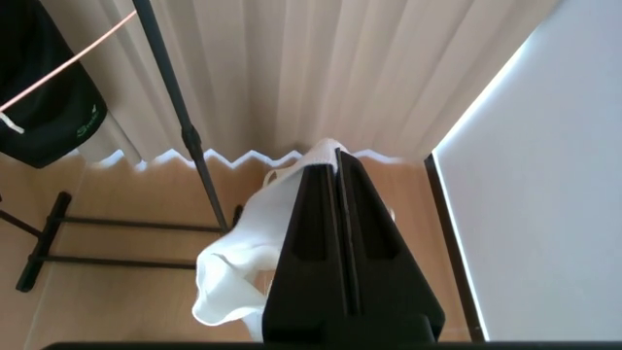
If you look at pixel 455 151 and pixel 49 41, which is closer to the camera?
pixel 49 41

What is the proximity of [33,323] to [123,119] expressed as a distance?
80.1 cm

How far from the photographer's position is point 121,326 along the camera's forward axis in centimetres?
115.6

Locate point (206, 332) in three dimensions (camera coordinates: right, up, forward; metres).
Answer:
(-0.376, -0.576, 1.172)

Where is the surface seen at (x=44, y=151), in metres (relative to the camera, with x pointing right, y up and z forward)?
(-0.640, 0.061, 0.767)

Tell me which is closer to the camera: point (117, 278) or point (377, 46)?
point (377, 46)

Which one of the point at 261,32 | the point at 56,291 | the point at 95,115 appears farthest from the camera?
the point at 56,291

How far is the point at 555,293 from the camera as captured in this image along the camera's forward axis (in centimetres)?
88.5

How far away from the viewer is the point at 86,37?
955 millimetres

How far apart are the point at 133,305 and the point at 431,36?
1.42m

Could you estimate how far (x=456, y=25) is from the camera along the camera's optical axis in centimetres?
97.3

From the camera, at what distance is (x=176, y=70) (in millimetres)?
1098

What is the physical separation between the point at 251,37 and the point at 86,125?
544 millimetres

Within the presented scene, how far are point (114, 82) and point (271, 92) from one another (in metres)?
0.55

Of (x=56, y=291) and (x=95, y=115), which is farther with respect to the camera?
(x=56, y=291)

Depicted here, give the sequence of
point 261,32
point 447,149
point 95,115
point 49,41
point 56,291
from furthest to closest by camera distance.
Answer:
point 447,149
point 56,291
point 261,32
point 95,115
point 49,41

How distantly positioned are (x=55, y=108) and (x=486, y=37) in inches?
47.56

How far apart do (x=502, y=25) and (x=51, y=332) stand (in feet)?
6.03

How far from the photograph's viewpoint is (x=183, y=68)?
1.11 metres

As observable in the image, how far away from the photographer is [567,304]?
850 millimetres

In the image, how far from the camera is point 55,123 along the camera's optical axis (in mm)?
727

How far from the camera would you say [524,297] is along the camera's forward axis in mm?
990

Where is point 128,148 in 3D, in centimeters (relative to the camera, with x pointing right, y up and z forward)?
(-77.6, 12.1, 137.0)
